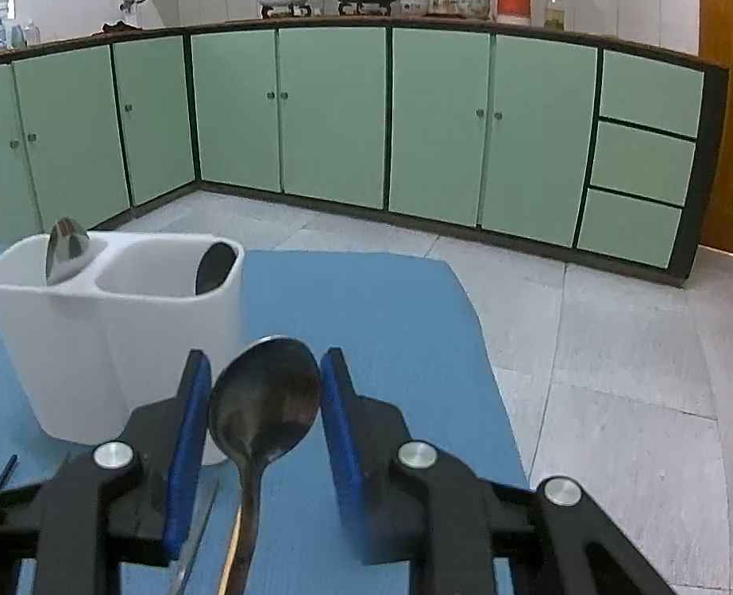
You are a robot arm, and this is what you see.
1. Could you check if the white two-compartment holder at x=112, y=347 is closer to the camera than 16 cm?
No
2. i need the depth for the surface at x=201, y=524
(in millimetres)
233 mm
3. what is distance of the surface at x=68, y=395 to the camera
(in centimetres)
24.6 cm
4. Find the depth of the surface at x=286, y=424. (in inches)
4.5 in
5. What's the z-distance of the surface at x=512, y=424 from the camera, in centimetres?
101.3 cm
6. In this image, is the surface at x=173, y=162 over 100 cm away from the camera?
Yes
